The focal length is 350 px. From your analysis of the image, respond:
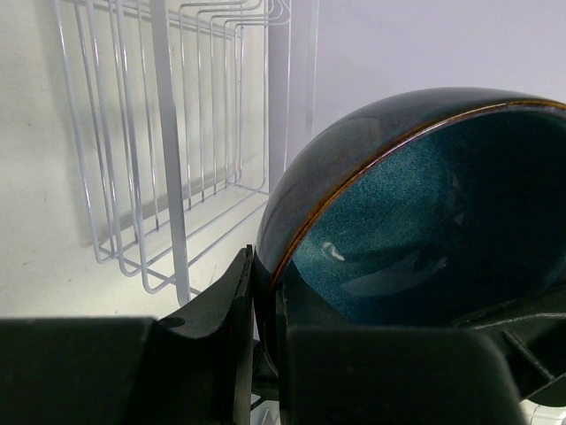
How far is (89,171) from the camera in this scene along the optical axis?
0.912 feet

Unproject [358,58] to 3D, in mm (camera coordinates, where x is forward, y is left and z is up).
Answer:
(589, -132, 266)

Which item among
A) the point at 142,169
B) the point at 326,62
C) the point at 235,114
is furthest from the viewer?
the point at 326,62

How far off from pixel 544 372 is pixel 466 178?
96mm

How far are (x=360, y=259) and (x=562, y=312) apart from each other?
0.087 m

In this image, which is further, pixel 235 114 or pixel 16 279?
pixel 235 114

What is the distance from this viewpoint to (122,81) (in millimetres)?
295

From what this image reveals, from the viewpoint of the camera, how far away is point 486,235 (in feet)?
0.566

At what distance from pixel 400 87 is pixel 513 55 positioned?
164 mm

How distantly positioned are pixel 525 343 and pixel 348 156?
5.29 inches

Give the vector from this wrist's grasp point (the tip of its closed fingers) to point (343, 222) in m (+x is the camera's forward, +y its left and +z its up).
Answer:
(0.023, -0.037, 0.014)

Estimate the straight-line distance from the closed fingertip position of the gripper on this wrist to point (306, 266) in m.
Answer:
0.028

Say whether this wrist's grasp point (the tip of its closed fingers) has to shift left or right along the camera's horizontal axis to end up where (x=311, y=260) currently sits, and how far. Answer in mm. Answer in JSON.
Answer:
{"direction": "right", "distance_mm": 21}

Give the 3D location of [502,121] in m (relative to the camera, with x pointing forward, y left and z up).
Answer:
(0.128, -0.083, 0.035)

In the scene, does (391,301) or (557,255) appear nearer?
(557,255)

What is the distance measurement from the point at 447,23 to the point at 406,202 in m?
0.493

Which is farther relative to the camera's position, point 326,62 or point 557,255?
point 326,62

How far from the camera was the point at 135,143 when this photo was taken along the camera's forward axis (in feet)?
1.055

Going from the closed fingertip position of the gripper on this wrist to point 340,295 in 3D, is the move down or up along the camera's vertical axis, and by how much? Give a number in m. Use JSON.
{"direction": "down", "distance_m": 0.025}

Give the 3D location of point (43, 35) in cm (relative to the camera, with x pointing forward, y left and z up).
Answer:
(22.8, 15.8, 11.9)

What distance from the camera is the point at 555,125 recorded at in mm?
115

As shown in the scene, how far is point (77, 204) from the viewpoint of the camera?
27.2 centimetres

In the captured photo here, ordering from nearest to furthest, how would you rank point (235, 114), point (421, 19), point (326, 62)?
1. point (235, 114)
2. point (421, 19)
3. point (326, 62)

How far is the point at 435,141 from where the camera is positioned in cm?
15.2

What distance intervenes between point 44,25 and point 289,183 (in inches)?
8.77

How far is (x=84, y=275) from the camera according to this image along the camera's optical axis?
288 mm

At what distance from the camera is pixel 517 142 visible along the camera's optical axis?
0.443 ft
